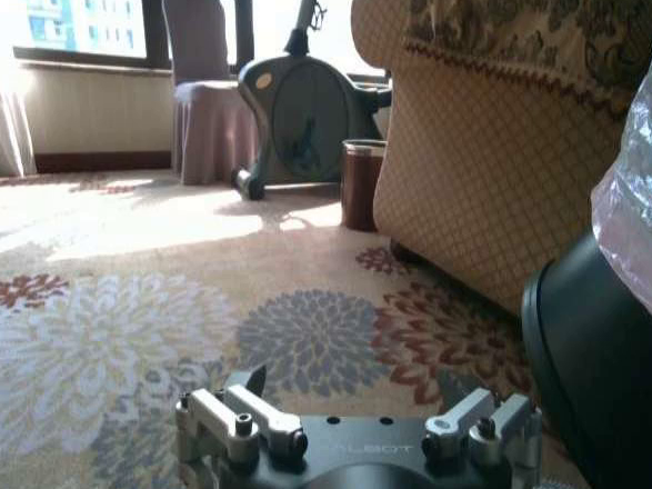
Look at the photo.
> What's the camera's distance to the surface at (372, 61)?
41.8 in.
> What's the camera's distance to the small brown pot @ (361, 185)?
54.8 in.
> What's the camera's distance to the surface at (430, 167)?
39.1 in.
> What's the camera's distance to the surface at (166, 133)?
96.5 in.
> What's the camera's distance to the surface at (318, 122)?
79.4 in.
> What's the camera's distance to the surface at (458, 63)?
28.8 in.
